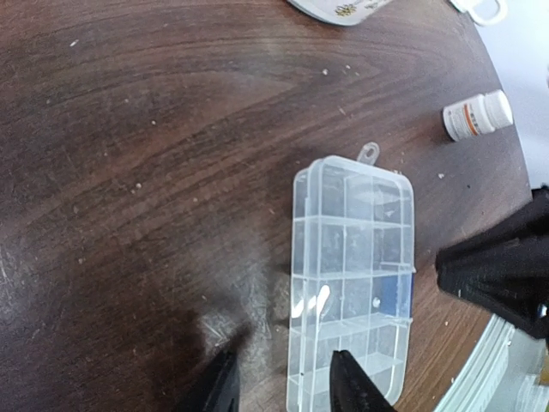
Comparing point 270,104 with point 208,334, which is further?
point 270,104

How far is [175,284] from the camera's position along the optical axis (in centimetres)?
10.2

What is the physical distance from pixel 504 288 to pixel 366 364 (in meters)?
0.08

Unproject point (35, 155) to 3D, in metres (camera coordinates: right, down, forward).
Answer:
(-0.091, -0.022, 0.078)

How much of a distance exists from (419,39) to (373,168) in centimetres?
19.9

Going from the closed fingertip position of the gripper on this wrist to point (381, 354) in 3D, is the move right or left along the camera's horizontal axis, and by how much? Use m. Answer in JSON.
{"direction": "right", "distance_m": 0.049}

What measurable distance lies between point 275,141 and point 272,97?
23mm

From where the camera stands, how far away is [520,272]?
3.97 inches

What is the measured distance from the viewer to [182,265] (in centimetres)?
10.5

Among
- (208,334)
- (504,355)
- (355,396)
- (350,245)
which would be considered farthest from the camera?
(504,355)

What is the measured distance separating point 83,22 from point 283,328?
165 millimetres

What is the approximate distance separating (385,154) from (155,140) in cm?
13.2

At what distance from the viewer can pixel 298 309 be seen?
0.394 ft

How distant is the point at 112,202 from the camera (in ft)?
0.31

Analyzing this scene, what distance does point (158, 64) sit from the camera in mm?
104

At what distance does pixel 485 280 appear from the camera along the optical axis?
11.7 cm

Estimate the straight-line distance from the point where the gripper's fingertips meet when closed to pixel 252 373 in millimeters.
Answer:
30

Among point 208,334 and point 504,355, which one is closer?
point 208,334

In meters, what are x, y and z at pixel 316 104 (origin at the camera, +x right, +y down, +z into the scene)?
(0.018, -0.058, 0.145)

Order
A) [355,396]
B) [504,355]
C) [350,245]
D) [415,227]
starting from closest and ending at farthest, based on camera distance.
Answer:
[355,396]
[350,245]
[415,227]
[504,355]

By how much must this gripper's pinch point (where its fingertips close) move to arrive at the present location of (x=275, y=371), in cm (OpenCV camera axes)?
(-0.4, 1.9, 2.6)

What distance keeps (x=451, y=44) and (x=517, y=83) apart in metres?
0.26

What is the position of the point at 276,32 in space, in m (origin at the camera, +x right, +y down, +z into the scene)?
(-0.003, -0.099, 0.136)

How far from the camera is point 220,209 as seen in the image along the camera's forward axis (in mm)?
114

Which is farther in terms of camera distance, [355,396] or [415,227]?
[415,227]

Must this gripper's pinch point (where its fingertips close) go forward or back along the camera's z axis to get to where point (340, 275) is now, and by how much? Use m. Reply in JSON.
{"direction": "forward", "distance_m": 0.029}

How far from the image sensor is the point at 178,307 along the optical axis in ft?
0.33
